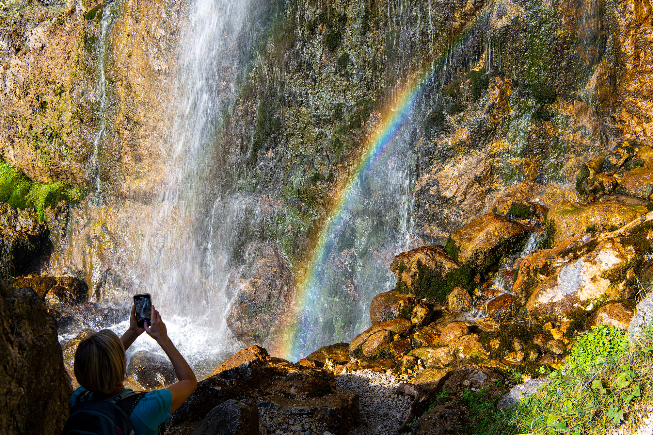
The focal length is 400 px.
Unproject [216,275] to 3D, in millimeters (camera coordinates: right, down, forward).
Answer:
(-3346, 1760, 12211)

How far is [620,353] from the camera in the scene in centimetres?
332

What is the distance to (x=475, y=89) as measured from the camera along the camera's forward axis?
10.1 metres

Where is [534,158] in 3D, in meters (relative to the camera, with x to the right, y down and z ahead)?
(5.05, -1.43, 9.70)

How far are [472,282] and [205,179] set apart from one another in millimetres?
8657

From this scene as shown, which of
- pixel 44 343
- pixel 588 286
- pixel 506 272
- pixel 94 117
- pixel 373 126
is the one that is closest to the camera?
pixel 44 343

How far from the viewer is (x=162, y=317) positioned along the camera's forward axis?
12.6m

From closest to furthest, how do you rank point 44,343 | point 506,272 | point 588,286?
point 44,343 → point 588,286 → point 506,272

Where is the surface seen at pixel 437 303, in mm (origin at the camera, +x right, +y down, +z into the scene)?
(2325, 1789, 8383)

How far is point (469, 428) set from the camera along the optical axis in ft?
11.7

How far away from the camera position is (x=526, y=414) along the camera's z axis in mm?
3373

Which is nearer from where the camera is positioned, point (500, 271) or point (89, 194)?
point (500, 271)

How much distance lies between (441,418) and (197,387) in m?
2.53

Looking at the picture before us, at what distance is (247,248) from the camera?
1196cm

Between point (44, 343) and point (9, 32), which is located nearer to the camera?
point (44, 343)

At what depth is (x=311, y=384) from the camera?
17.1 feet

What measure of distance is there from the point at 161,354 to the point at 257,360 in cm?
468

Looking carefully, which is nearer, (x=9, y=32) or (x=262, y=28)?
(x=262, y=28)

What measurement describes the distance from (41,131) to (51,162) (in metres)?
1.14

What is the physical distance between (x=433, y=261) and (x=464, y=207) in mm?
2273

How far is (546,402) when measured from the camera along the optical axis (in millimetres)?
3340

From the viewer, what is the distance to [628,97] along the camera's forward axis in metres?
9.27

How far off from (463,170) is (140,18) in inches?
420
